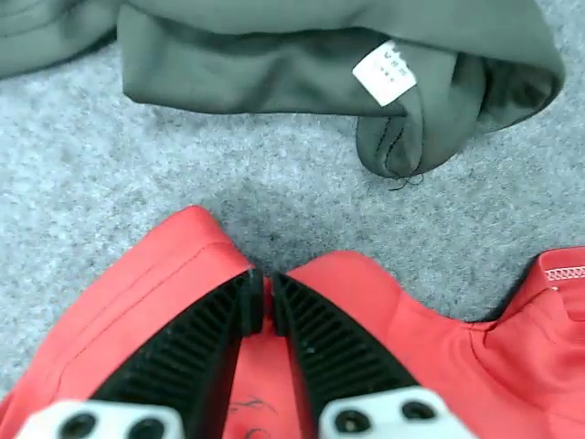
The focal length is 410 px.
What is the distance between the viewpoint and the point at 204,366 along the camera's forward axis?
91 mm

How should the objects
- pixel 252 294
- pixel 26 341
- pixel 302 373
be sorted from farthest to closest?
pixel 26 341 → pixel 252 294 → pixel 302 373

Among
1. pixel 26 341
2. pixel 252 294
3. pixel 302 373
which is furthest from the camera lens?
pixel 26 341

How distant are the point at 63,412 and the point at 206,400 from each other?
0.026 meters

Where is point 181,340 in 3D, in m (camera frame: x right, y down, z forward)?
(-0.023, 0.029, 0.096)

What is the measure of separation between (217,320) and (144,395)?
0.090ft

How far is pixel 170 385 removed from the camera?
0.085 metres

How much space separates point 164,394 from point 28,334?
0.169 m

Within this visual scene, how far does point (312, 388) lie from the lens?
0.084 metres

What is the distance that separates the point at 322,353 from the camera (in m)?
0.093

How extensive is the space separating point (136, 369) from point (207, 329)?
1.9 centimetres

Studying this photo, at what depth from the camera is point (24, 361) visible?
0.708 ft

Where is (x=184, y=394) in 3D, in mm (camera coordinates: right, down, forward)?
(-19, 36, 83)

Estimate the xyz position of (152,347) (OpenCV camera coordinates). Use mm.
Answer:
(-29, 30, 94)

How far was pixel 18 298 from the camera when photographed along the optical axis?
0.675 feet

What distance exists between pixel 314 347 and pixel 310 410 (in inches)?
0.69

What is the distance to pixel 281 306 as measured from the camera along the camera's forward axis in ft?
0.387

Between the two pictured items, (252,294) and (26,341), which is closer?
(252,294)

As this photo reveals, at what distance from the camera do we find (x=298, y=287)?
0.122m

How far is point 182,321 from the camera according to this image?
104mm
